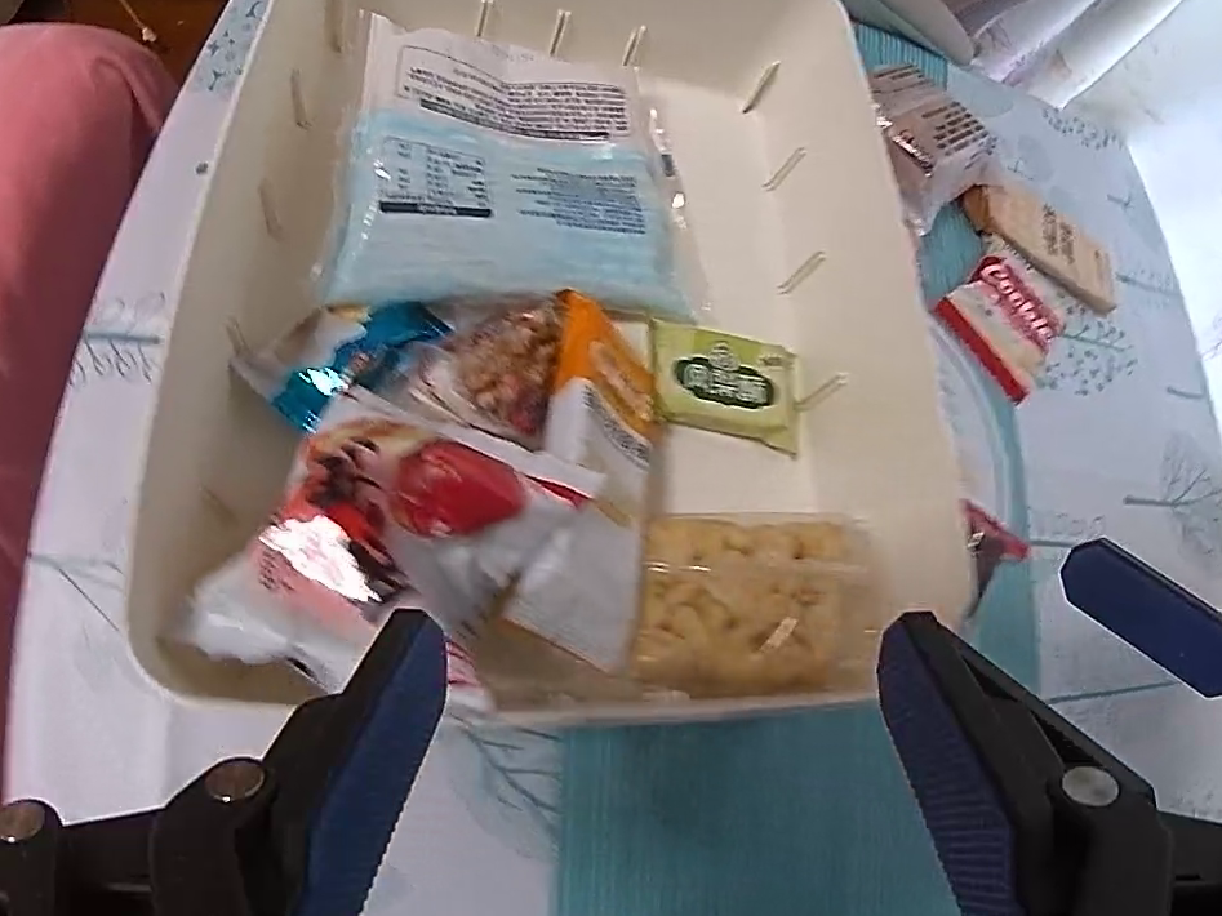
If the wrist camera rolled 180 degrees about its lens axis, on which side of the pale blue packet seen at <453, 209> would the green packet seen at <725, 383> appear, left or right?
Left.

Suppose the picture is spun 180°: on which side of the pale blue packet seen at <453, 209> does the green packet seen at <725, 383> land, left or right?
Left.

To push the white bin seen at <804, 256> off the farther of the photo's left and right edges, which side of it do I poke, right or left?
Right.

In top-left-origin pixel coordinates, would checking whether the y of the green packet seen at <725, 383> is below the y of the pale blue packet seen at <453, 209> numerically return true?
No.

